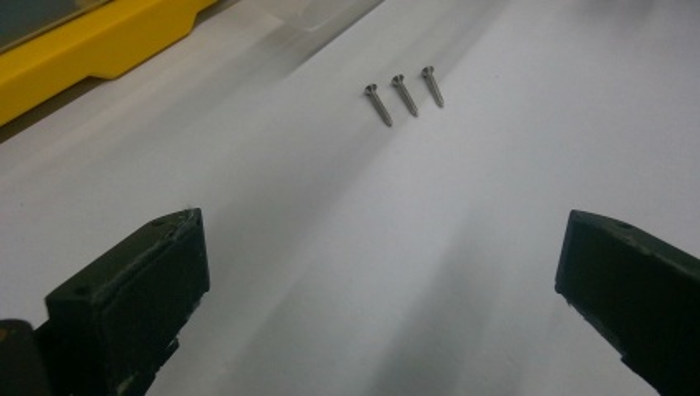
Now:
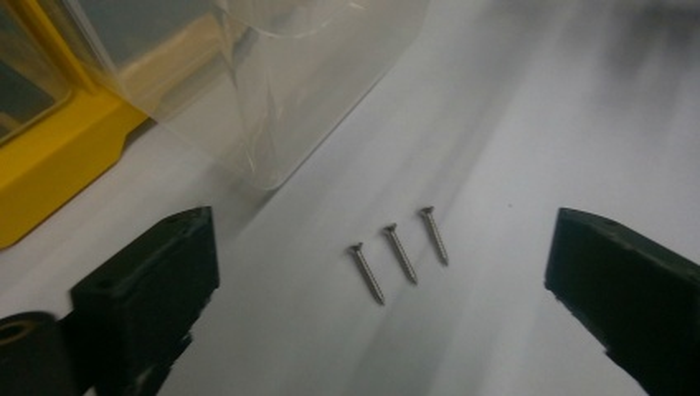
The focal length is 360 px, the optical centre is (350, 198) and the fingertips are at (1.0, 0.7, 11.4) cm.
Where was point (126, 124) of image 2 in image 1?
[198, 1]
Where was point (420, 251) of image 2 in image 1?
[421, 97]
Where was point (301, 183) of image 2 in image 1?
[336, 48]
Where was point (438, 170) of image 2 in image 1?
[440, 49]
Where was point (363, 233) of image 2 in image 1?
[378, 83]
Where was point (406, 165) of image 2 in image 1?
[415, 44]
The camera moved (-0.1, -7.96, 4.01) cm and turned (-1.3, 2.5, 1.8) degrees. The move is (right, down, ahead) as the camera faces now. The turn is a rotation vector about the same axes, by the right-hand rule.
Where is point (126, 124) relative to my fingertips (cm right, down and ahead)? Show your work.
Match in image 1: (198, 1)
Lens distortion: small
With the camera's turn undone = (198, 1) rotated by (1.3, -2.5, -1.8) degrees = (171, -9)
Disparity in y = -9 - 124 = -133 px
Pixels from centre = -9 - 198 = -207 px
Depth = (focal length · move down - pixels from centre · move ahead) / disparity = (360 · (-7.96) - (-207) · 4.01) / (-133) = (-2865.6 - (-830.07)) / (-133) = -2035.53 / (-133) = 15.3 cm
Right of the camera = (x - centre x) · depth / focal length = (126 - 350) · 15.3 / 360 = -9.5 cm
Down from the camera = (y - centre y) · depth / focal length = (124 - 198) · 15.3 / 360 = -3.1 cm
Offset = (right, down, depth) - fingertips = (-9.5, -3.1, 15.3) - (1.0, 0.7, 11.4) = (-10.5, -3.8, 3.9) cm
Between the fingers? no
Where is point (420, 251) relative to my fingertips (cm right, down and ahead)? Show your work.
Match in image 1: (421, 97)
Lens distortion: small
With the camera's turn undone = (421, 97) rotated by (1.3, -2.5, -1.8) degrees = (402, 87)
Disparity in y = 87 - 251 = -164 px
Pixels from centre = 87 - 198 = -111 px
Depth = (focal length · move down - pixels from centre · move ahead) / disparity = (360 · (-7.96) - (-111) · 4.01) / (-164) = (-2865.6 - (-445.11)) / (-164) = -2420.49 / (-164) = 14.8 cm
Right of the camera = (x - centre x) · depth / focal length = (420 - 350) · 14.8 / 360 = 2.9 cm
Down from the camera = (y - centre y) · depth / focal length = (251 - 198) · 14.8 / 360 = 2.2 cm
Offset = (right, down, depth) - fingertips = (2.9, 2.2, 14.8) - (1.0, 0.7, 11.4) = (1.9, 1.5, 3.4) cm
Between the fingers? no
